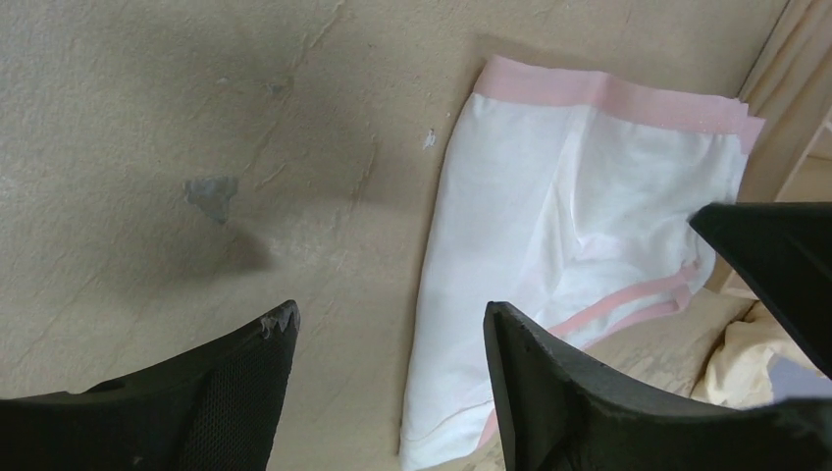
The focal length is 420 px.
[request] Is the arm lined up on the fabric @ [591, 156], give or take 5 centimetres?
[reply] No.
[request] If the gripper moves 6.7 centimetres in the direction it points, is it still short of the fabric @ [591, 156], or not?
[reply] Yes.
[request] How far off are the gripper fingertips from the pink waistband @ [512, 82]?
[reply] 11 centimetres.
